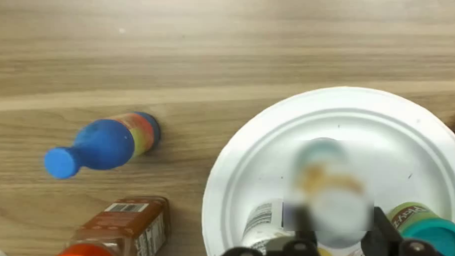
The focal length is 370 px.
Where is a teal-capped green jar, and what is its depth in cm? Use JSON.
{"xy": [419, 225], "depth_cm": 24.8}
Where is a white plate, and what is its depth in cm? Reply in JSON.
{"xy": [410, 152], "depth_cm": 28.2}
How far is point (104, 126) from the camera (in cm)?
23.2
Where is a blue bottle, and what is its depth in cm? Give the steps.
Location: (122, 135)
Opposite edges: (95, 121), (107, 169)
Size in the image = √((107 - 95)² + (169 - 121)²) = 49 px
Actual size ≈ 3.3 cm
Distance = focal length · actual size / size in the image = 370 · 3.3 / 49 = 24.9 cm
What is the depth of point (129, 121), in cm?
25.5
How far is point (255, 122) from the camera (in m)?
0.271
